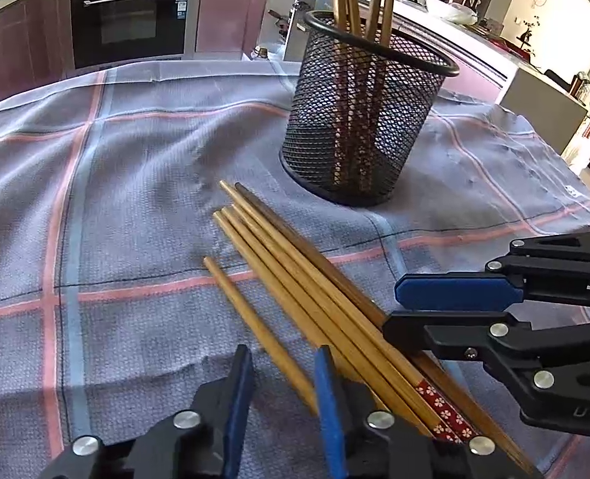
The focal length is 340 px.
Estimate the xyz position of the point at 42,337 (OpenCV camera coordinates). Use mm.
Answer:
(-105, 38, 106)

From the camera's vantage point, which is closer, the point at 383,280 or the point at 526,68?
the point at 383,280

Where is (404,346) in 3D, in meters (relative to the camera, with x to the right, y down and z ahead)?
(0.044, 0.042, 0.125)

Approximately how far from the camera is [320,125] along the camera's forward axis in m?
0.179

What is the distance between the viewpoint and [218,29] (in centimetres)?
194.8

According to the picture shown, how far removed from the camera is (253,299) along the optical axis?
0.145 metres

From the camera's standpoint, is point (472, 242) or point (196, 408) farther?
point (472, 242)

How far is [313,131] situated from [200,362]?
0.439ft

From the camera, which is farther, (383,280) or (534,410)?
(383,280)

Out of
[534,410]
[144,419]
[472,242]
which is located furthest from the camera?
[472,242]

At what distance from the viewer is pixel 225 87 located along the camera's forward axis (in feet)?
0.888

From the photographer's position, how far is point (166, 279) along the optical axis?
14.1cm

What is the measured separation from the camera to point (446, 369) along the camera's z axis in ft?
0.465

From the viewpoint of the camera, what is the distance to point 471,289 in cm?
13.4

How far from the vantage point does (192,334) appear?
127mm

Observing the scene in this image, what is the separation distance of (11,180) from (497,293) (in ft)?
0.894

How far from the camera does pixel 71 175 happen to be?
16.6 cm

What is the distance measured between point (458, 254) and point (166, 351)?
174 mm

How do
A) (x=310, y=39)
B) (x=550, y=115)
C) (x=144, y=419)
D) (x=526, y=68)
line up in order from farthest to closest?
(x=550, y=115)
(x=526, y=68)
(x=310, y=39)
(x=144, y=419)

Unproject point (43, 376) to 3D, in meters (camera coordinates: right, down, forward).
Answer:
(-0.098, 0.051, 0.096)

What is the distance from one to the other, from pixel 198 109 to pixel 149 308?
0.172 metres

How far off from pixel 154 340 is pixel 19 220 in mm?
109

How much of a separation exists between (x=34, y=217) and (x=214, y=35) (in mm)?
2339
